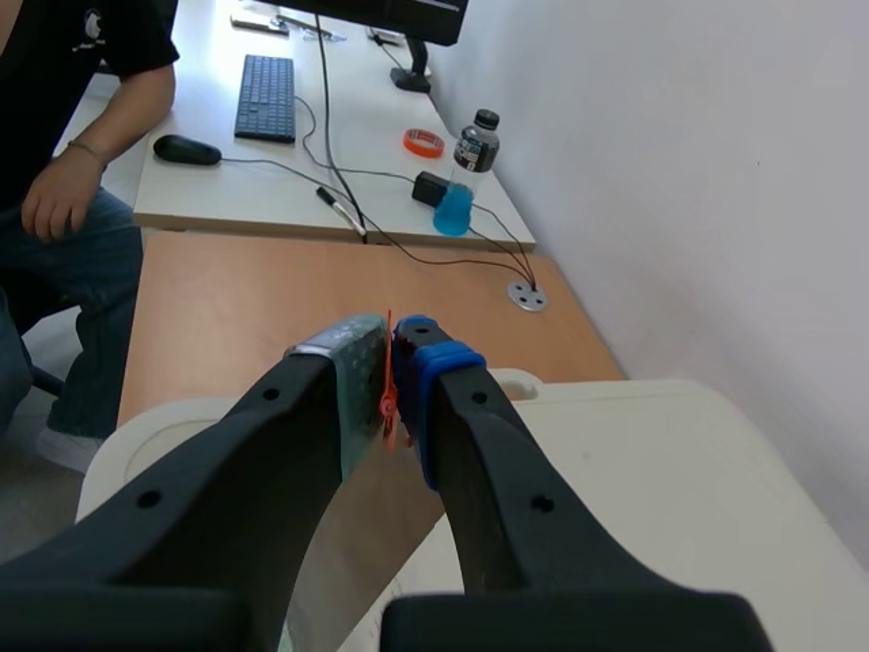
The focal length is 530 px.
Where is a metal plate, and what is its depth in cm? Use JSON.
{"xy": [530, 299], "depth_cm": 90.0}
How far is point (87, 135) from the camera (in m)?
0.823
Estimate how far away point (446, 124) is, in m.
1.411
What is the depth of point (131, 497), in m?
0.063
